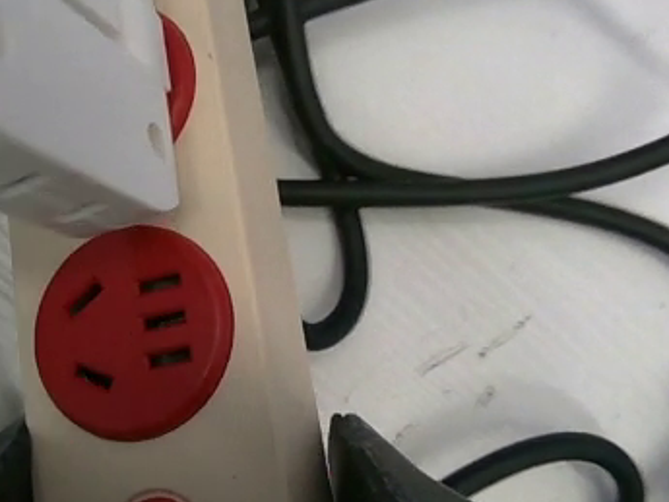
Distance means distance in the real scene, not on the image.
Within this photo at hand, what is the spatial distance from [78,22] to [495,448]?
154mm

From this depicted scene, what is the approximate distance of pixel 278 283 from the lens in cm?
13.4

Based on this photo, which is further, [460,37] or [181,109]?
[460,37]

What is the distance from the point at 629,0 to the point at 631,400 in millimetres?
115

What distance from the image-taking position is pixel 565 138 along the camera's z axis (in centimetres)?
22.4

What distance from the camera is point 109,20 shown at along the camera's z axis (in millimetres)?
102

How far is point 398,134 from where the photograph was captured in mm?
212

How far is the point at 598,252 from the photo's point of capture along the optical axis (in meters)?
0.220

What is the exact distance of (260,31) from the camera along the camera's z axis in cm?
19.5

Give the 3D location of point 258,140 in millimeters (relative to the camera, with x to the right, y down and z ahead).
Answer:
(-15, -21, 144)

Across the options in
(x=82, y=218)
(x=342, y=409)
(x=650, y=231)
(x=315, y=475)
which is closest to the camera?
(x=82, y=218)

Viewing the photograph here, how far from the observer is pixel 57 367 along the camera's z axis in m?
0.114

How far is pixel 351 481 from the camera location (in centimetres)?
12.5

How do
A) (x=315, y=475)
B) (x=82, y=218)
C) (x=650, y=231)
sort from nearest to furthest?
(x=82, y=218)
(x=315, y=475)
(x=650, y=231)

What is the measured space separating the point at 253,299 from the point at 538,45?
145mm

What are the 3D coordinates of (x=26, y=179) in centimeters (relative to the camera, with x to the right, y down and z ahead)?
(-3.6, -0.9, 8.6)

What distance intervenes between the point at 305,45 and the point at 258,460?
0.388 ft

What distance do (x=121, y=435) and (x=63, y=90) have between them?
5.3 cm

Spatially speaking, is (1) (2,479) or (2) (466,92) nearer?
(1) (2,479)

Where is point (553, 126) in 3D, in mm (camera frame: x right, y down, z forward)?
(60, -34, 223)

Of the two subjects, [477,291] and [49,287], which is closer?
[49,287]

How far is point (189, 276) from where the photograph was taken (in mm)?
116
